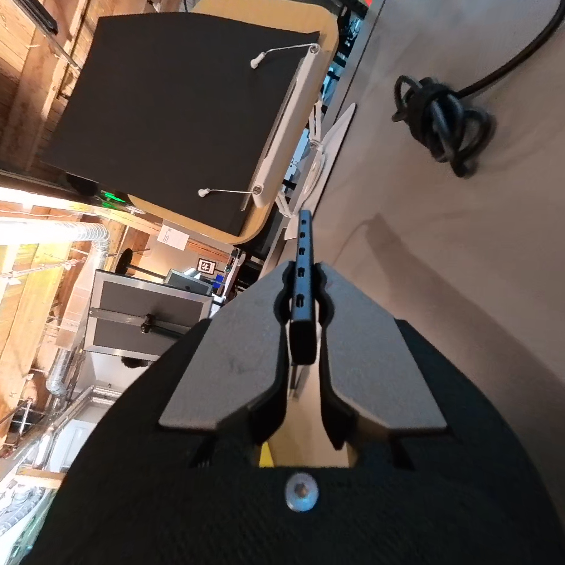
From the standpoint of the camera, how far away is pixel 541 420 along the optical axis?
0.079m

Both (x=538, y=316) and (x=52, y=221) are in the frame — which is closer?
(x=538, y=316)

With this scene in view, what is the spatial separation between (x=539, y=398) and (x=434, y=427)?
0.166 feet

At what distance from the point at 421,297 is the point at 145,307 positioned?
0.838m

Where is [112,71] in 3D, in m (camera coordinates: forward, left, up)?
(0.528, 0.287, 0.359)

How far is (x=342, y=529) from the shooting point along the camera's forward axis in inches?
1.72

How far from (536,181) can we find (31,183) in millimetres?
4477

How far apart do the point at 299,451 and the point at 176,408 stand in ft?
0.582

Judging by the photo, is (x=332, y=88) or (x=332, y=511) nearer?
(x=332, y=511)

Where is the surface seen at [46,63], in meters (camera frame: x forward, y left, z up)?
(3.431, 2.541, 2.376)

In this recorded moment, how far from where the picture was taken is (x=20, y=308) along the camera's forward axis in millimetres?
4817

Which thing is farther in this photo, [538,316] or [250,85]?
[250,85]

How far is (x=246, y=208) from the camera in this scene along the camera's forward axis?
391 millimetres

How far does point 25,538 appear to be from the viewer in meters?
4.970

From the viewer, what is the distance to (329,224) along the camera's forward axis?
35.4 cm

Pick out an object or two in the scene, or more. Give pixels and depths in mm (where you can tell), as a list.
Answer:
- hub (304, 237): 153 mm
- coiled black cable (441, 122)
- grey table (500, 301): 106 mm

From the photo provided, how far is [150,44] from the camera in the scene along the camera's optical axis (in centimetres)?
49.2

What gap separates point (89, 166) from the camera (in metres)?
0.509
